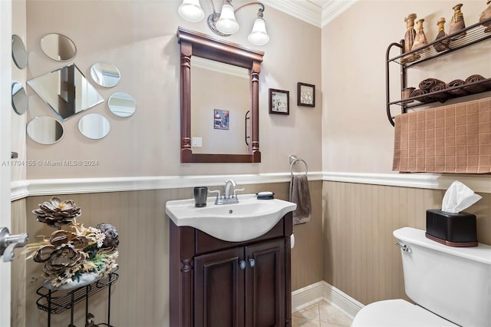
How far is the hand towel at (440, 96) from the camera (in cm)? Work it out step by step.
Endpoints: (434, 85), (448, 99)
Real size ≈ 10.2 cm
Size in the image = √((448 − 434)² + (99 − 85)²) = 20 px
Focal length ≈ 230 px
Distance = focal length × real size ÷ size in the image = 230 × 10.2 ÷ 20 = 117.3 cm
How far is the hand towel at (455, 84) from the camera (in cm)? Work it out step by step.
Endpoints: (447, 83), (465, 83)
Real size ≈ 8.9 cm
Size in the image = 465 − 447 = 18 px
Distance = focal length × real size ÷ size in the image = 230 × 8.9 ÷ 18 = 113.7 cm
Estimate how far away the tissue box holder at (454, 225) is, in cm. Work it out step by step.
Endpoints: (425, 225), (477, 232)
Real size ≈ 24.9 cm
Size in the image = √((477 − 425)² + (232 − 225)²) = 52 px
Distance = focal length × real size ÷ size in the image = 230 × 24.9 ÷ 52 = 110.1 cm
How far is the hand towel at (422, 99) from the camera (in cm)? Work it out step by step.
Endpoints: (411, 96), (431, 99)
Real size ≈ 11.3 cm
Size in the image = √((431 − 411)² + (99 − 96)²) = 20 px
Distance = focal length × real size ÷ size in the image = 230 × 11.3 ÷ 20 = 129.9 cm
